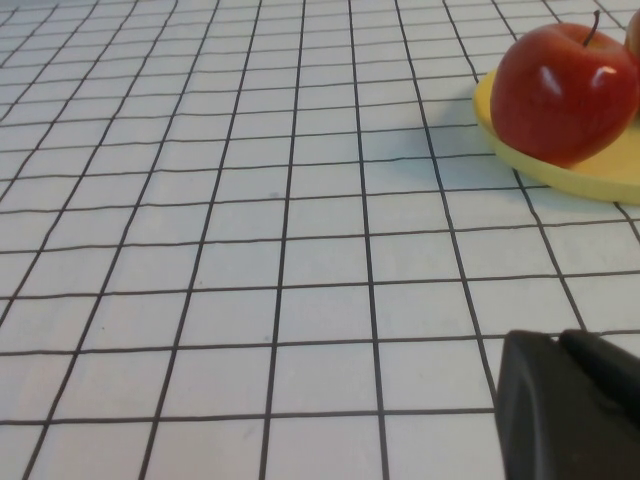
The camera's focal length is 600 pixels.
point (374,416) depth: 25.4 cm.
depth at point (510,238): 33.4 cm.
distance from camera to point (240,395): 26.8 cm.
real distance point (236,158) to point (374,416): 22.4 cm.
